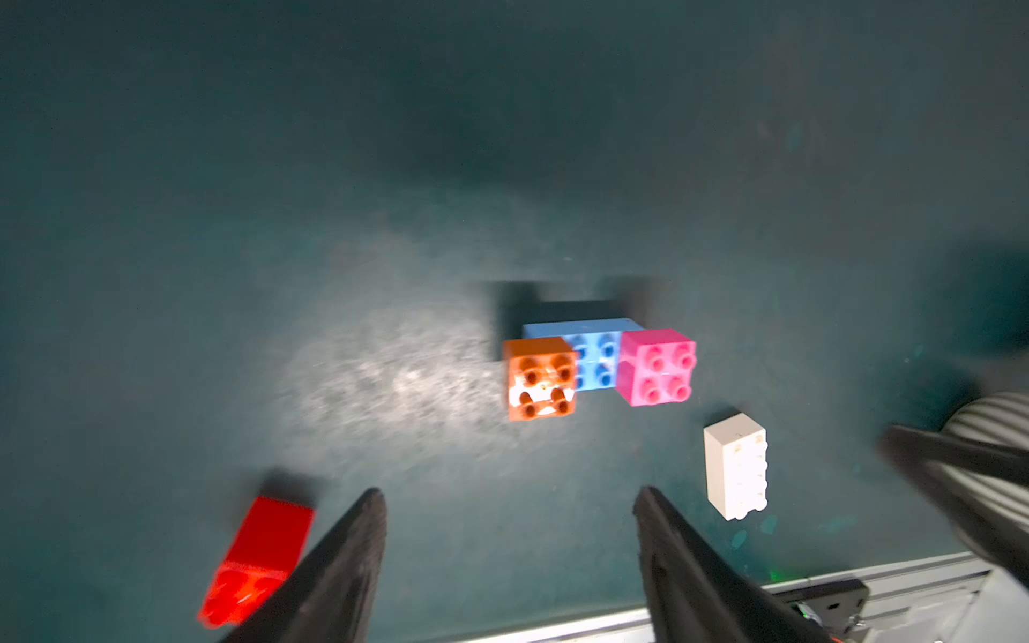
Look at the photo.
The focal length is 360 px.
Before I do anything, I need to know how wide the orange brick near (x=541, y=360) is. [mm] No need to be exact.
32 millimeters
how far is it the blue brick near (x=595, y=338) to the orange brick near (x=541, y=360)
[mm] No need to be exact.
37 millimeters
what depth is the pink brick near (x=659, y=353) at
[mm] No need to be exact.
173 millimeters
